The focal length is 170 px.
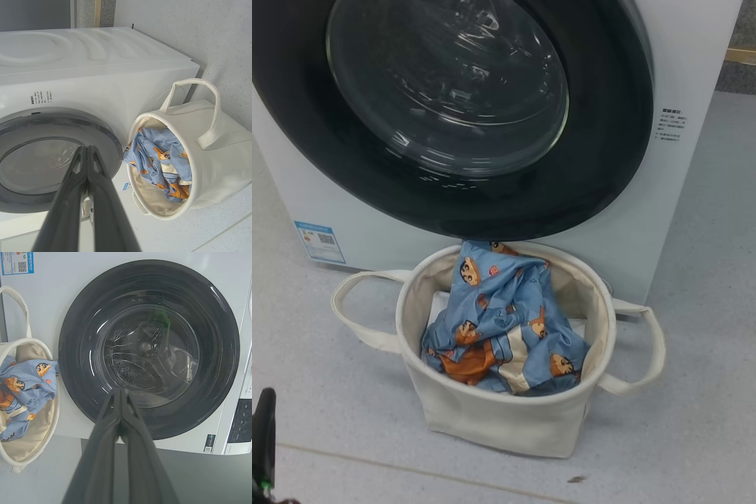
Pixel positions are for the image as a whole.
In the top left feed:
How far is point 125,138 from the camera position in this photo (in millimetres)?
552

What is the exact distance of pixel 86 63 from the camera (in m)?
0.445

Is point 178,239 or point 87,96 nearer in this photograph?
point 87,96

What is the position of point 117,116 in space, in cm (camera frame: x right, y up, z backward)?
(-2.6, 2.6, -49.4)

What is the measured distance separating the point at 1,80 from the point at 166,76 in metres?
0.407

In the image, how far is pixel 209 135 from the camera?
0.395 meters

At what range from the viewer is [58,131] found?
1.354 feet

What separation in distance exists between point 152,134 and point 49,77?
326 millimetres

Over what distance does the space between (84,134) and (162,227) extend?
0.715m

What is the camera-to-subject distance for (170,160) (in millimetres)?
476

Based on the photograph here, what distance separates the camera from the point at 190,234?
0.713 m

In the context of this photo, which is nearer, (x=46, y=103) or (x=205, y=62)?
(x=46, y=103)

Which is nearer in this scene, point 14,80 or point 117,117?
point 14,80

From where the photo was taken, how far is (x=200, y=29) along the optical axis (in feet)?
2.109

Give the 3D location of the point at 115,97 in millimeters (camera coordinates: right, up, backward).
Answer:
(-30, 75, -458)

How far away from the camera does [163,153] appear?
49.9 centimetres

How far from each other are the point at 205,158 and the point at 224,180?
74mm
